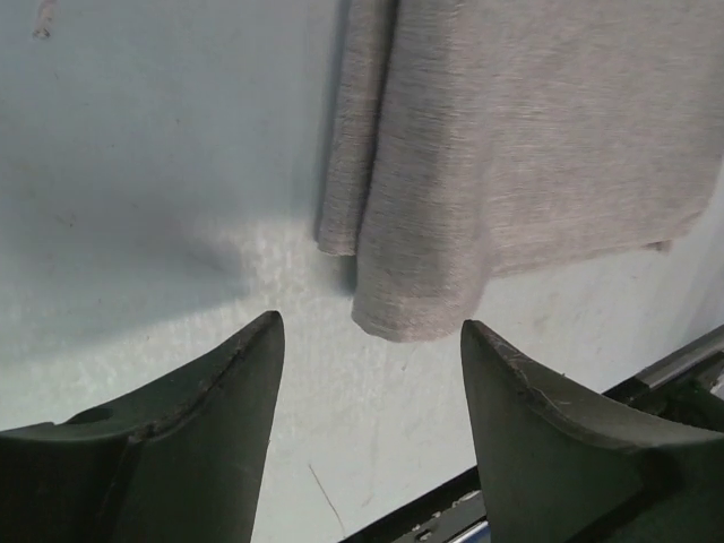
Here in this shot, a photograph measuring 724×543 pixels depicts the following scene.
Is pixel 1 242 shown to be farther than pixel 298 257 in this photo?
No

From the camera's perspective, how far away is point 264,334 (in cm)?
12.6

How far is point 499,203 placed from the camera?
0.681 feet

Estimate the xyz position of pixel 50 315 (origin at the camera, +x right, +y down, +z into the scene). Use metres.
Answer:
(-0.082, 0.012, 0.129)

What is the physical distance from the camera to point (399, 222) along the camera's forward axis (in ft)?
0.527

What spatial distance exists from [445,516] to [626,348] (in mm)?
191

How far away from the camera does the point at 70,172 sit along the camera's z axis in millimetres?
117

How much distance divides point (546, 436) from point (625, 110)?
210 mm

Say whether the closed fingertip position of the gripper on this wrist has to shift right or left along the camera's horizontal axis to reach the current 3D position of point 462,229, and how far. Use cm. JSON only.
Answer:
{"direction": "right", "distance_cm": 3.1}

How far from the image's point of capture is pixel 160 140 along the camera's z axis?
125 mm

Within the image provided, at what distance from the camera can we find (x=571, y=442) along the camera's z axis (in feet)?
0.208

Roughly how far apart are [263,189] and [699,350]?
1.686ft

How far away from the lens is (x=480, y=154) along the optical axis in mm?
165

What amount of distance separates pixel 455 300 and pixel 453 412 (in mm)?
119

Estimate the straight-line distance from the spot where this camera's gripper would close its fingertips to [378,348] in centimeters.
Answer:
6.2

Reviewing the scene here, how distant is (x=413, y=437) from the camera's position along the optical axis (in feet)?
0.845

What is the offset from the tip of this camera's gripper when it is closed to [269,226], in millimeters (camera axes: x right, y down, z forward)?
(-31, -32, 3)

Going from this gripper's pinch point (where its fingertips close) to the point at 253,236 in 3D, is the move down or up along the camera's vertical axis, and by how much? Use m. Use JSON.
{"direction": "up", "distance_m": 0.029}

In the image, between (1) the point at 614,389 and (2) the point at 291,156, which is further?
(1) the point at 614,389

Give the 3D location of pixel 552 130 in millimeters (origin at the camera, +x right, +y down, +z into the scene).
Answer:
(82, -61, 206)

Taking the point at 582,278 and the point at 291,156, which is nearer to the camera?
the point at 291,156

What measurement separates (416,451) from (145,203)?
0.660 ft

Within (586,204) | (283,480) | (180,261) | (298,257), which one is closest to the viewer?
(180,261)

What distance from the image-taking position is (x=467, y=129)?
15.8 cm

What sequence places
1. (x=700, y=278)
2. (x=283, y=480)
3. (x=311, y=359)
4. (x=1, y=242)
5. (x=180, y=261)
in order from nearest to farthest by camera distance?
(x=1, y=242), (x=180, y=261), (x=311, y=359), (x=283, y=480), (x=700, y=278)

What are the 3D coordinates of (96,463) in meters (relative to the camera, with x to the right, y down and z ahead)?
(-0.027, 0.020, 0.051)

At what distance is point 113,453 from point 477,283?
0.147 m
